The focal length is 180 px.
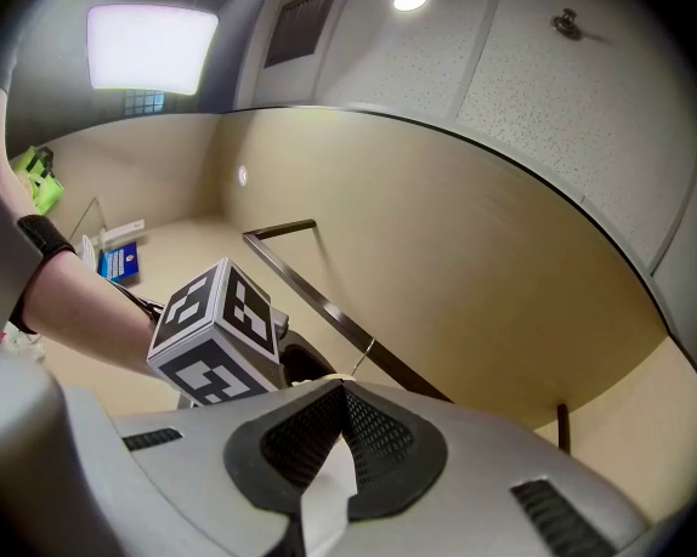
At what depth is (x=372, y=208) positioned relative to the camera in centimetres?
37.3

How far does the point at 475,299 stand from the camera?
0.30 meters

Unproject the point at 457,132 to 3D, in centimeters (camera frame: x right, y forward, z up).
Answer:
(17.4, 22.6, 23.3)

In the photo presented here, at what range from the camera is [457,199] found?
0.877 feet

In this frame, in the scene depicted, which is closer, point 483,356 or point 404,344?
point 483,356

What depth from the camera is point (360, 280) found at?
1.509ft

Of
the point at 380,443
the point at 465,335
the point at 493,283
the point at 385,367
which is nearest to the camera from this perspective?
the point at 380,443

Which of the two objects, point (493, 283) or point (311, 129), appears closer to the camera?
point (493, 283)

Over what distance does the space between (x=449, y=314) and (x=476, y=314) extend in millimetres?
52

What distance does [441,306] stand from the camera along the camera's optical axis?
346 millimetres

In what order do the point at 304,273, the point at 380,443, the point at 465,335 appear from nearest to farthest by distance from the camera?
the point at 380,443, the point at 465,335, the point at 304,273

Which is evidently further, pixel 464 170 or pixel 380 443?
pixel 464 170

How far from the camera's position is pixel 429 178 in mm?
283

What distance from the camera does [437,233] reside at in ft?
1.01

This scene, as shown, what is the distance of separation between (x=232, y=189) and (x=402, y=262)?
2.906 ft

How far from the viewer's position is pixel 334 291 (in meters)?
0.54

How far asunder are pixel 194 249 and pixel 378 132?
0.83 m

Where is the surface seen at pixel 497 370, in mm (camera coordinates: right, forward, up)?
(314, 299, -190)

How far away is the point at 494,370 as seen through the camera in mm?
302

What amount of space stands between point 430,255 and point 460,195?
0.386ft

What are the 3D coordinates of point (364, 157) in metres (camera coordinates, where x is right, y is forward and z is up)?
(0.034, 0.340, 0.249)

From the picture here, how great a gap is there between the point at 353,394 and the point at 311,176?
0.49 metres

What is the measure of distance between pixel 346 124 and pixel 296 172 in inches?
7.90
